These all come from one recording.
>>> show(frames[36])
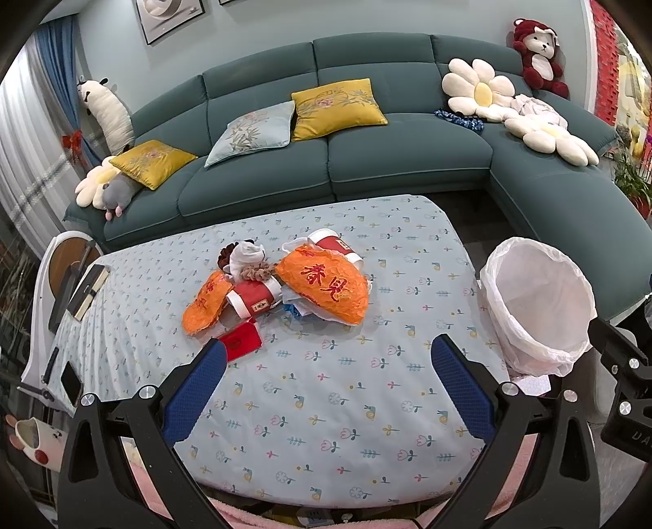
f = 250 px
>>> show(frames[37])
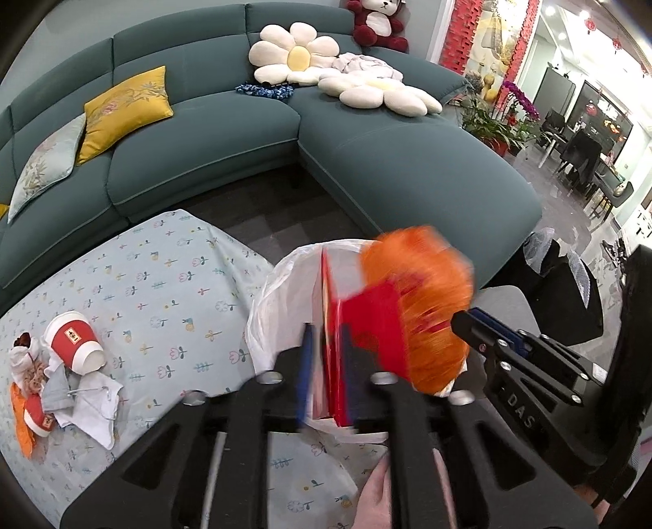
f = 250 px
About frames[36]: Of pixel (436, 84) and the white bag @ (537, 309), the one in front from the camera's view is the white bag @ (537, 309).
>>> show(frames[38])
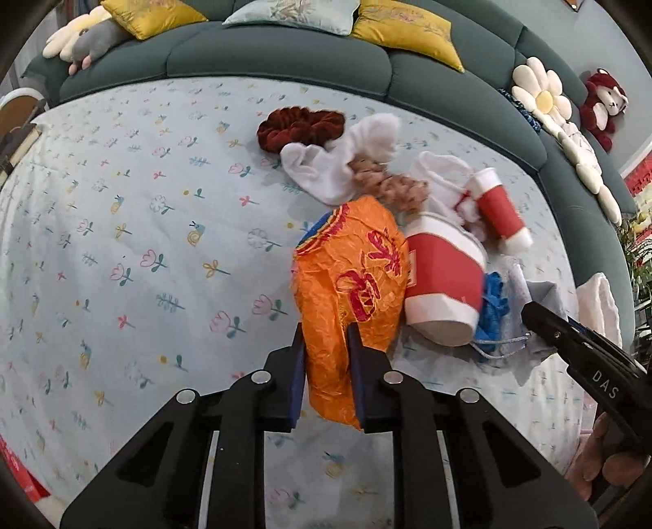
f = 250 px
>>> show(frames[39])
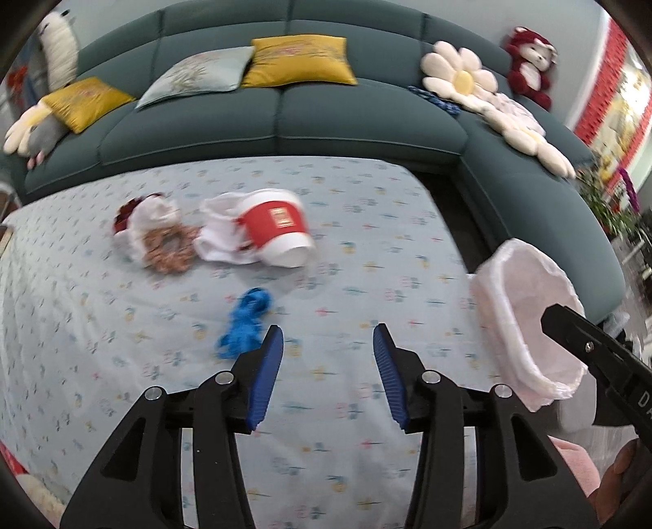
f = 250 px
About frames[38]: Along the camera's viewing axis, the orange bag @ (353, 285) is 12.0 centimeters out.
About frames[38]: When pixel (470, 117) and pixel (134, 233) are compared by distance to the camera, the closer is pixel (134, 233).
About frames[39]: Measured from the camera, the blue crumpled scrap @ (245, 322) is 21.0 centimeters away.
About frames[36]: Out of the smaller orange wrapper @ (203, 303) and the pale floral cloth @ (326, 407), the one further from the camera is the smaller orange wrapper.
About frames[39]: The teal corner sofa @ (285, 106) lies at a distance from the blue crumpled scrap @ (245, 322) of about 74.5 centimeters.
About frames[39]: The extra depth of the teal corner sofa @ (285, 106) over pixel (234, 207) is 41.6 centimeters.
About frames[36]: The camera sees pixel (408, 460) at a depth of 22.7 centimeters.
